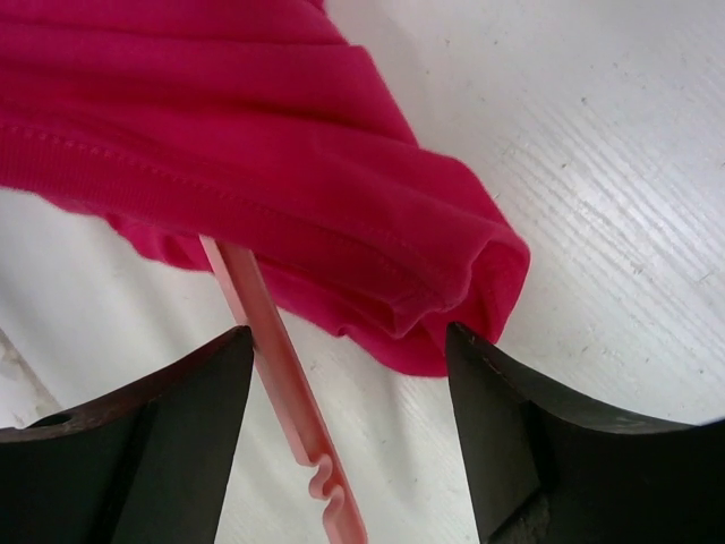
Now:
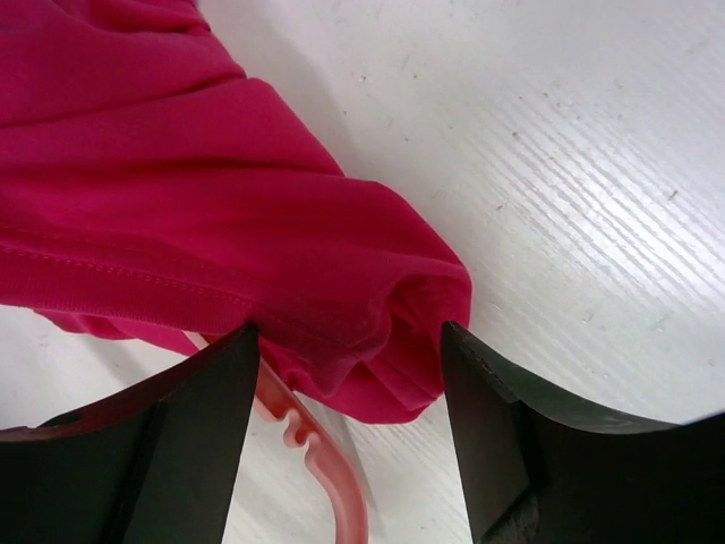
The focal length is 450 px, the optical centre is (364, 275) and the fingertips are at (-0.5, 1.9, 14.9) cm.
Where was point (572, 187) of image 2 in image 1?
[633, 150]
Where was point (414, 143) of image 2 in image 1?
[489, 103]
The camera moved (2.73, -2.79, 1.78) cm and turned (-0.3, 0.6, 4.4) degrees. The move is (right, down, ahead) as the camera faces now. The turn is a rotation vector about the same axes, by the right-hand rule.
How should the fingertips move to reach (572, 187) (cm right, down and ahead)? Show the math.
Same point in image 1: (633, 150)
Lens distortion: small
Corrected for the turn = (633, 150) rotated by (0.3, -0.6, -4.4) degrees = (617, 128)
Shift in y = 128 - 187 = -59 px
Pixels from centre = 128 - 275 = -147 px
Depth = (focal length × move down - pixels from centre × move ahead) / shift = (450 × (-2.79) - (-147) × 1.78) / (-59) = (-1255.5 - (-261.66)) / (-59) = -993.84 / (-59) = 16.8 cm
Right of the camera = (x - centre x) × depth / focal length = (572 - 364) × 16.8 / 450 = 7.8 cm
Down from the camera = (y - centre y) × depth / focal length = (187 - 275) × 16.8 / 450 = -3.3 cm
From the fingertips = (right, down, depth) - fingertips = (7.8, -3.3, 16.8) - (-0.5, 1.9, 14.9) = (8.3, -5.2, 1.9) cm
Between the fingers? no
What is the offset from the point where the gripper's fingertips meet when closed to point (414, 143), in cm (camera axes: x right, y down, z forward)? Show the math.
Same point in image 1: (489, 103)
Lens distortion: small
Corrected for the turn = (489, 103) rotated by (0.3, -0.6, -4.4) degrees = (471, 92)
Shift in x = 471 - 414 = 57 px
Pixels from centre = 471 - 364 = 107 px
Depth = (focal length × move right - pixels from centre × move ahead) / shift = (450 × 2.73 - 107 × 1.78) / 57 = (1228.5 - 190.46) / 57 = 1038.04 / 57 = 18.2 cm
Right of the camera = (x - centre x) × depth / focal length = (414 - 364) × 18.2 / 450 = 2.0 cm
Down from the camera = (y - centre y) × depth / focal length = (143 - 275) × 18.2 / 450 = -5.3 cm
From the fingertips = (right, down, depth) - fingertips = (2.0, -5.3, 18.2) - (-0.5, 1.9, 14.9) = (2.5, -7.2, 3.3) cm
Between the fingers? no
